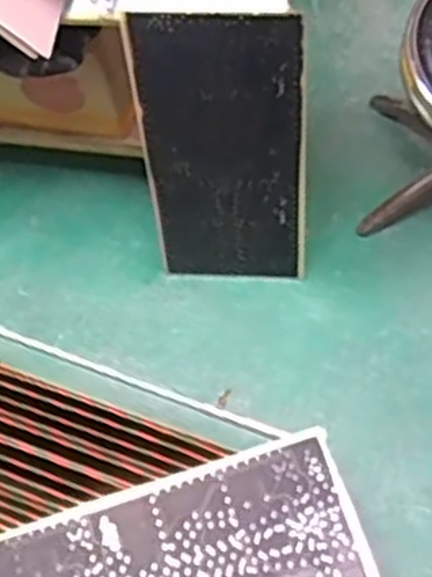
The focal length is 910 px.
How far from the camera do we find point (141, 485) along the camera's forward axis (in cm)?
114.5

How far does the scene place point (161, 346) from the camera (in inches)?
56.91

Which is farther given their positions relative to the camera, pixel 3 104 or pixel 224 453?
pixel 3 104

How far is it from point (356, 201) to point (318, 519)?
598mm

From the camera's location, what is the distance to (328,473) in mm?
1133

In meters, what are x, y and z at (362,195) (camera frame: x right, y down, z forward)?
(0.245, -0.156, 1.523)

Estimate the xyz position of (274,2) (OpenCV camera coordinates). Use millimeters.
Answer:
(70, -343, 1074)

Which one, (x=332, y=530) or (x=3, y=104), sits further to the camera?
(x=3, y=104)

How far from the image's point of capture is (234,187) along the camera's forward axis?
1.311 meters

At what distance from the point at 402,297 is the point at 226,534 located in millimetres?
525

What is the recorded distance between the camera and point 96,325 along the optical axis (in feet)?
4.829

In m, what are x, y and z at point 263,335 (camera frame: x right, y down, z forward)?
(0.074, 0.072, 1.437)

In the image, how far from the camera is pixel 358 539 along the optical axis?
3.559ft

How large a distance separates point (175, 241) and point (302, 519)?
0.511 meters

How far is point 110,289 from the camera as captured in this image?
1.497m

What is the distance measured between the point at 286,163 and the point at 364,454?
0.440 metres

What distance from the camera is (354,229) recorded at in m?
1.499

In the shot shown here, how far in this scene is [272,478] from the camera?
112.8cm

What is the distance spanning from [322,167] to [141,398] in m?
0.531

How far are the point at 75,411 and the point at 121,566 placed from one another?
0.683 feet
